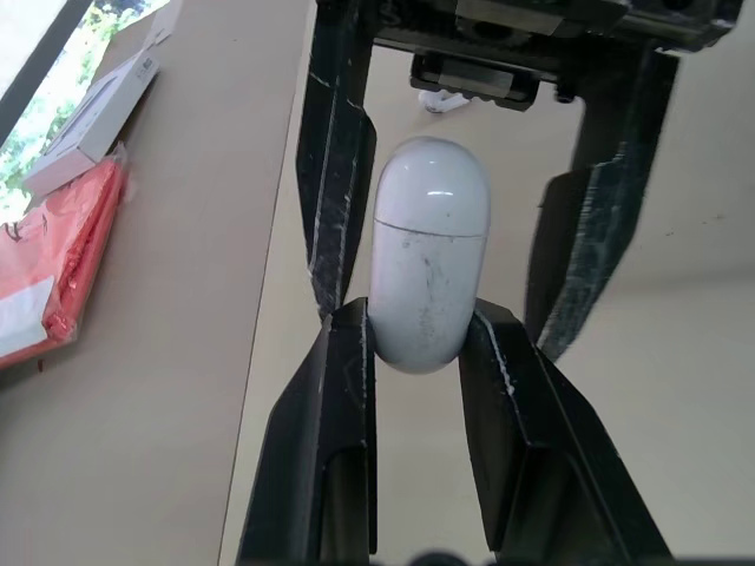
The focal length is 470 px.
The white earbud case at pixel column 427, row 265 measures 1.9 centimetres across.
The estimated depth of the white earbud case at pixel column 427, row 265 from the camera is 7.8 centimetres.
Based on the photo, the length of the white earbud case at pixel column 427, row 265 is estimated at 4.2 centimetres.
